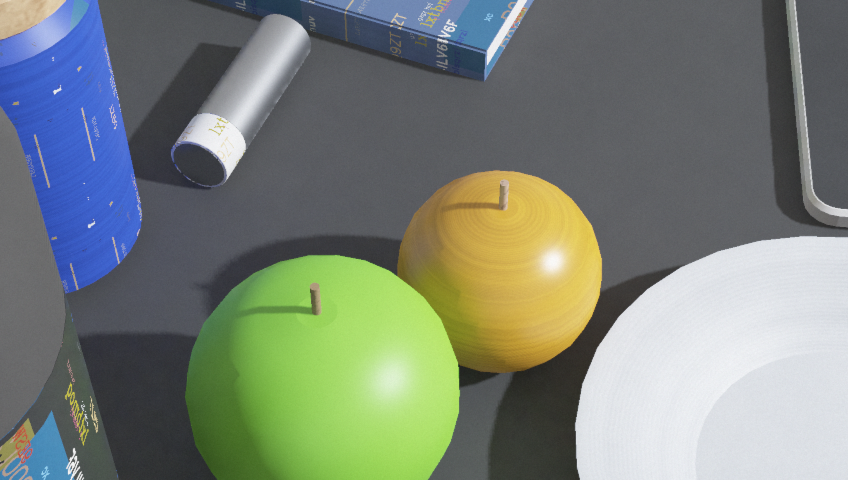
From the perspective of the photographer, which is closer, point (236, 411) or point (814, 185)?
point (236, 411)

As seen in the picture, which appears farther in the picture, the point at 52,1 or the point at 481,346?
the point at 481,346

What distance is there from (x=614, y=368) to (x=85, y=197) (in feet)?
0.542

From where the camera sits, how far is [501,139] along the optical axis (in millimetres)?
517

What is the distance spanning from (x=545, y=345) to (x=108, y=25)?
0.766 ft

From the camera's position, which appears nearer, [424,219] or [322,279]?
[322,279]

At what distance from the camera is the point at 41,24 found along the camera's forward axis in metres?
0.397

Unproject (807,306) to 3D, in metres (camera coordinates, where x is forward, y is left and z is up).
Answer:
(0.454, -0.118, -0.021)

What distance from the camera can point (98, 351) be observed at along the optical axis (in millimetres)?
455

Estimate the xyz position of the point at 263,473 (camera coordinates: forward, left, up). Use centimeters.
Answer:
(37.4, 4.1, -5.9)

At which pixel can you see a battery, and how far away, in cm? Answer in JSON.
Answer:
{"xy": [241, 101], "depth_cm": 50.1}

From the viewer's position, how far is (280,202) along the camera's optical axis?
0.497 m

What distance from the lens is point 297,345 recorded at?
0.372m

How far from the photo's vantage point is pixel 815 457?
42.5 cm

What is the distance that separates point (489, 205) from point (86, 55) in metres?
0.121

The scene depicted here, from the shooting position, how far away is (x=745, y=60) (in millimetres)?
544

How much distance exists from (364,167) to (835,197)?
0.520 ft

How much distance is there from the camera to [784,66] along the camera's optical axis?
0.542m
